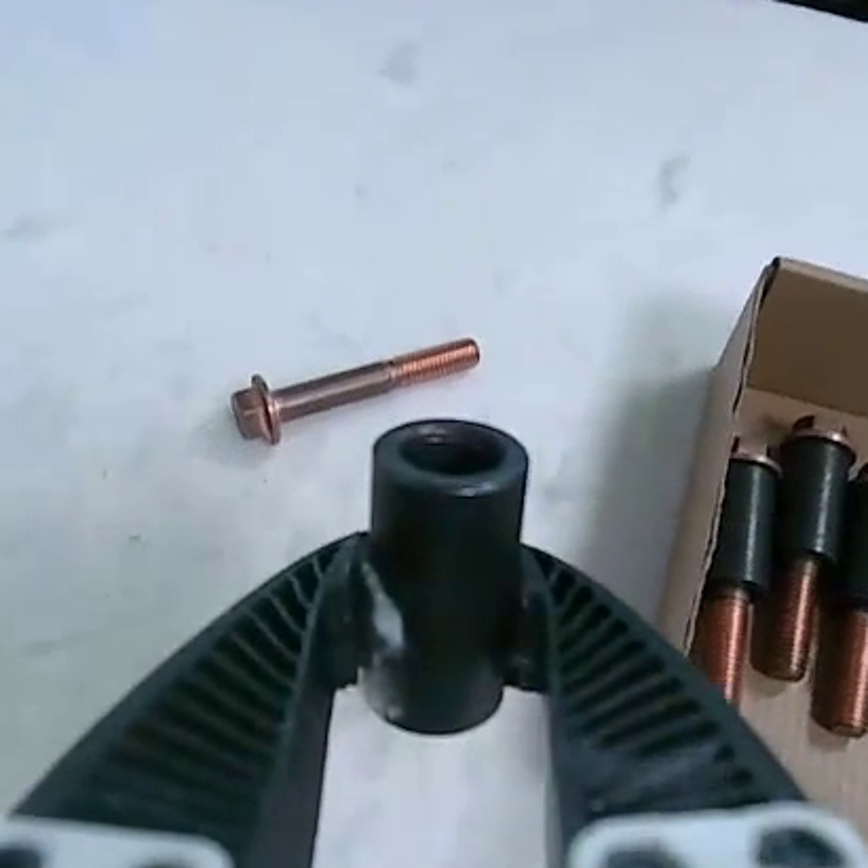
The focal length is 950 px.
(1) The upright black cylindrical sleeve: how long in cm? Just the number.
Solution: 4.3
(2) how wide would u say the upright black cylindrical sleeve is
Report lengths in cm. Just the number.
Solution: 2.0
